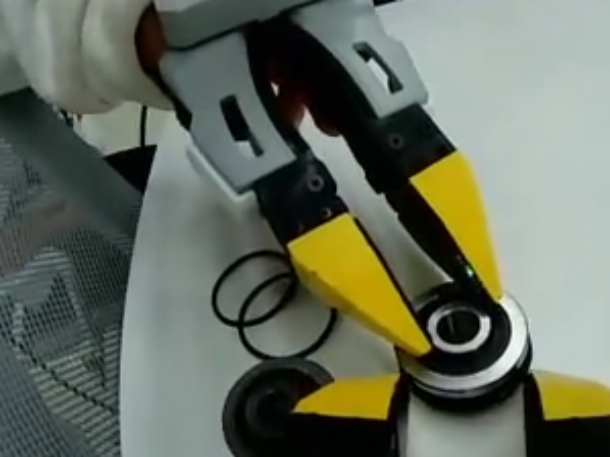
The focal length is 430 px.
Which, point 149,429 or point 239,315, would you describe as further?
point 239,315

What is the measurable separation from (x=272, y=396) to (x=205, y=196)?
170 mm

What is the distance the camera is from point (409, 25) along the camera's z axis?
0.43m

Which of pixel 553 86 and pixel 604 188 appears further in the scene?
pixel 553 86

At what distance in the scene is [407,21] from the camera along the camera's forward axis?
44.6cm

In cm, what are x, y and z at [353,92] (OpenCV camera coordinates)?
(1.5, -4.6, 14.2)

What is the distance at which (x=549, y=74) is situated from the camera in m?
0.26

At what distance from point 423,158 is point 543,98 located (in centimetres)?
16.5

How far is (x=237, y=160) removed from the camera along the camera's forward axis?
0.438 feet

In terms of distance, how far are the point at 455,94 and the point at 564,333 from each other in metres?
0.20

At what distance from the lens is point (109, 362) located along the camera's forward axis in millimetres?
197

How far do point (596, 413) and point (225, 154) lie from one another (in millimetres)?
123

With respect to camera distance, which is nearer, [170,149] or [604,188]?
[604,188]

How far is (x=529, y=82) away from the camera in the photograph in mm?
257

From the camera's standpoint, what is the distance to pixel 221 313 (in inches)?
7.53

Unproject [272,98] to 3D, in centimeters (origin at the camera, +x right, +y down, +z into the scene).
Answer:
(-1.3, -4.4, 14.6)

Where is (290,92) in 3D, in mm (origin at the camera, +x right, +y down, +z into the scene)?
(-8, -61, 192)

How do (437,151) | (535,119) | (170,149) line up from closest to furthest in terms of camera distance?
(437,151) < (535,119) < (170,149)

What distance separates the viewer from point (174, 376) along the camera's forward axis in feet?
0.56

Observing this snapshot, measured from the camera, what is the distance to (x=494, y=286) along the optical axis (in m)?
0.12

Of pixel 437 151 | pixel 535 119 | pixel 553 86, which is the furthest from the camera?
pixel 553 86

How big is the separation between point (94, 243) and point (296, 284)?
0.520ft

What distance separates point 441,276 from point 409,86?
7.5 cm
